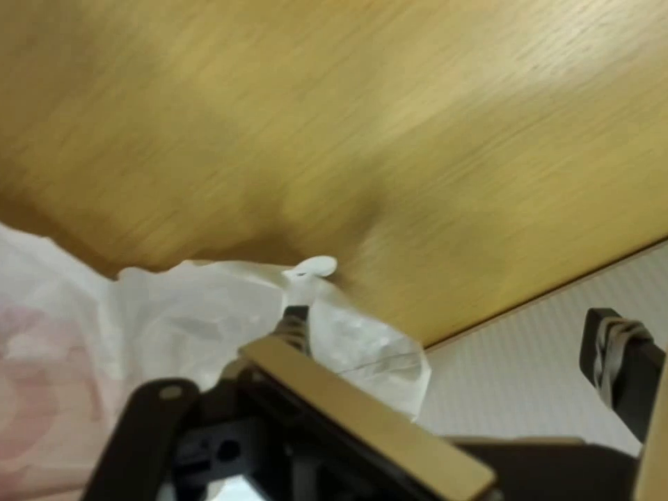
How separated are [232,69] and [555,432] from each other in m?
0.213

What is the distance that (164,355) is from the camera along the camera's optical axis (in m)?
0.291

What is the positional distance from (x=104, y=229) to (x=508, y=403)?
215 millimetres

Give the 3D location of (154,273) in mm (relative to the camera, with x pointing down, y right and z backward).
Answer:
(12, -90, -259)

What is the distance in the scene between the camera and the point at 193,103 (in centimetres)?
19.6

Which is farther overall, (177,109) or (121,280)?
(121,280)

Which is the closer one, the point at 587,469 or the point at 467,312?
the point at 587,469

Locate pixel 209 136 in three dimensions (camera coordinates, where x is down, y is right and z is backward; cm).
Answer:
(-4.6, -5.0, -20.7)

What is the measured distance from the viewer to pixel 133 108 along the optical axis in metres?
0.196

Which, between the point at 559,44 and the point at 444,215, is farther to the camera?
the point at 444,215

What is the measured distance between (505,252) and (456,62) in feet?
0.373

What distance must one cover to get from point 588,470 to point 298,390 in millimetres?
54

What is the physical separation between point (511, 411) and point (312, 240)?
13.3 cm

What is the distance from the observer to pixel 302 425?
0.092 meters

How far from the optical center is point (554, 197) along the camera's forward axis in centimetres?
24.1

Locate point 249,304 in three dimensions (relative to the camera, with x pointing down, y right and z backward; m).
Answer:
(0.028, -0.043, -0.265)

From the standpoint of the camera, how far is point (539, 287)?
289 millimetres

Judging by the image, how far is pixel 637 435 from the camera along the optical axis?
129 millimetres

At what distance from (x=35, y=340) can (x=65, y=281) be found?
6.0 centimetres

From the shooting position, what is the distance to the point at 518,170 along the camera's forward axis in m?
0.228

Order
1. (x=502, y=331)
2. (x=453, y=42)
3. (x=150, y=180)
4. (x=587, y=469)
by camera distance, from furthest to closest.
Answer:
(x=502, y=331) → (x=150, y=180) → (x=453, y=42) → (x=587, y=469)

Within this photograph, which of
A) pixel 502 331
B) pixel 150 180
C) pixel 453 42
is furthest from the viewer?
pixel 502 331

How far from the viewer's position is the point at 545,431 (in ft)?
0.789
